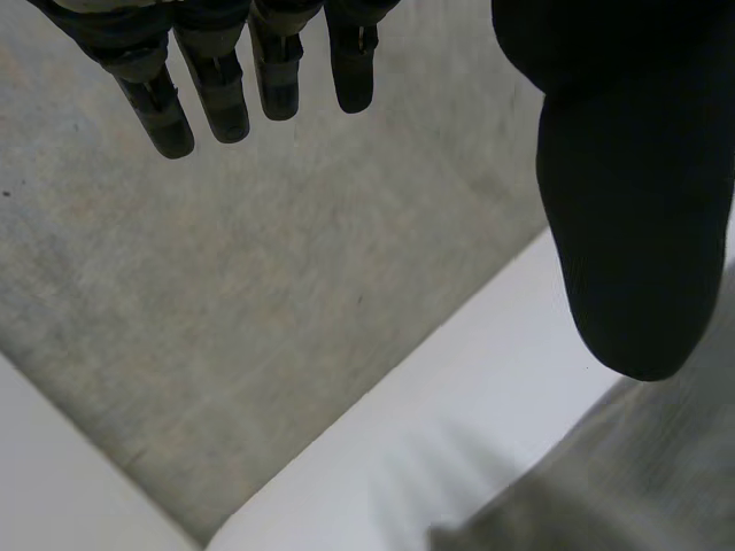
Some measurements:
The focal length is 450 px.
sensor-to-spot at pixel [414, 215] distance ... 61 cm
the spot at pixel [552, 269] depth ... 51 cm
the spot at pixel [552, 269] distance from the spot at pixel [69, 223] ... 57 cm
